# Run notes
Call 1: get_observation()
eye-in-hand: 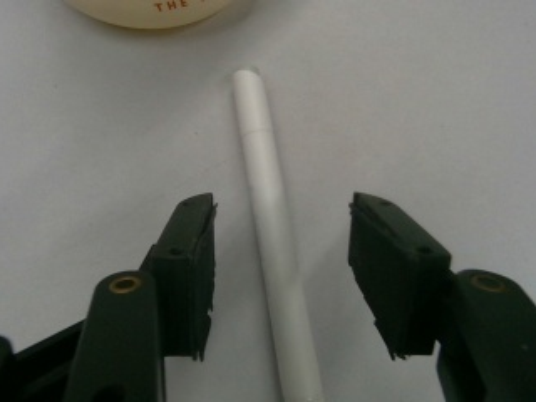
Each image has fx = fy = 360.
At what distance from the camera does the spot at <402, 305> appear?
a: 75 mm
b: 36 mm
a

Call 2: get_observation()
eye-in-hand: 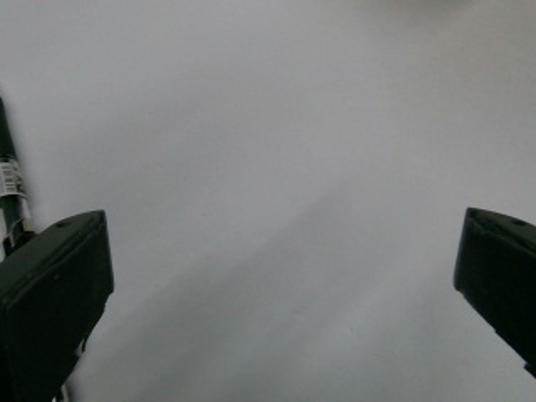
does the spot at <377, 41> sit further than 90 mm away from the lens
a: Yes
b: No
a

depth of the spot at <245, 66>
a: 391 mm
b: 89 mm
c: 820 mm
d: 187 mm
d

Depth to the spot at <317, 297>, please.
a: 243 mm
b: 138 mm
b

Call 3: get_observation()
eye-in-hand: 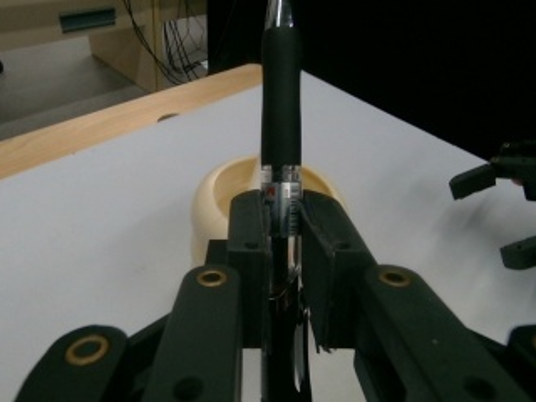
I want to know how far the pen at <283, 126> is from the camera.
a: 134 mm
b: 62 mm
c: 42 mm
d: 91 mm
d

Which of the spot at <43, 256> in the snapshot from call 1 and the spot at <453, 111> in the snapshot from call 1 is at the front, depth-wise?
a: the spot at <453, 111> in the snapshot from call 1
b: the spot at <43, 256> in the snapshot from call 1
b

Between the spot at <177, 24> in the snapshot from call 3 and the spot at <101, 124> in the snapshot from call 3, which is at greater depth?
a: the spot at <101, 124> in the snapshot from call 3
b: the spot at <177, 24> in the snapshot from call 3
b

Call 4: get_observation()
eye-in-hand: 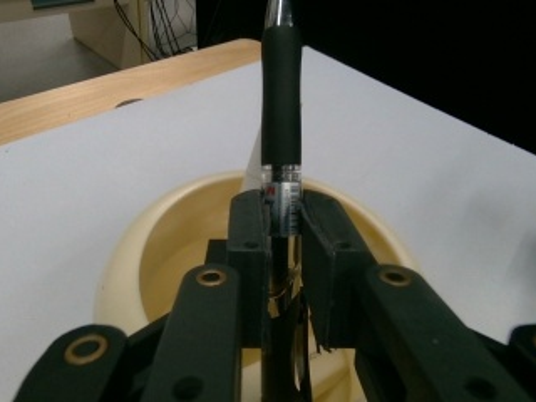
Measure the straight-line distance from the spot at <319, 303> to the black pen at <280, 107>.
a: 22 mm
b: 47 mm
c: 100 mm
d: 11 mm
b

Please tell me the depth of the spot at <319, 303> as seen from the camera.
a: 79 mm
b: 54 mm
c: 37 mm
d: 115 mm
a

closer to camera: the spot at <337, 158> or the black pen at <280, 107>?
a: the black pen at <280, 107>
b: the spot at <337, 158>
a

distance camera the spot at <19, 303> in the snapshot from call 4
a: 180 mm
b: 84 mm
a

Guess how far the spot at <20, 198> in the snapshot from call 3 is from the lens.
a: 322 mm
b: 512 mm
a

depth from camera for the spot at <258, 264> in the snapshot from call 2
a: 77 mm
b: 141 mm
b

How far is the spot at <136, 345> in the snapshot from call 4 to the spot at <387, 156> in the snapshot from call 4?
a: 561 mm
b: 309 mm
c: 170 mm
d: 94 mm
b

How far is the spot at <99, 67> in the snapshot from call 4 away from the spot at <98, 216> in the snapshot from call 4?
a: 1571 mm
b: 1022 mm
a

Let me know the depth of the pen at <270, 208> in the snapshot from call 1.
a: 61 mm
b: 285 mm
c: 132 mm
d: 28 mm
c

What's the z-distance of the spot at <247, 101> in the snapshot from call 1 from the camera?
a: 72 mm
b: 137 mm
b

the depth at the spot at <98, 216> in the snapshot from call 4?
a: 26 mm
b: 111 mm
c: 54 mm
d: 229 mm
d

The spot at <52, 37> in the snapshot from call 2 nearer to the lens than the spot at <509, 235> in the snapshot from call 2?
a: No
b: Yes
a

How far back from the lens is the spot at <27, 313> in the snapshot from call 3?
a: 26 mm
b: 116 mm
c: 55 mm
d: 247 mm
d

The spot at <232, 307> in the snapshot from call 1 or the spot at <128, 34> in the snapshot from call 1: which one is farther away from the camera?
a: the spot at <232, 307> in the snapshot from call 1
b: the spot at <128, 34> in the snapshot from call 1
b

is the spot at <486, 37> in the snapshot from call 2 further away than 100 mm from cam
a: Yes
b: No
a

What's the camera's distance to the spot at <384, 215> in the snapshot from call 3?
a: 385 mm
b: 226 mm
a

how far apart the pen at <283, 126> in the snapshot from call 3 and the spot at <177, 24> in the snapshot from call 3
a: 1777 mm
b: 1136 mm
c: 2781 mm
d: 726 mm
a

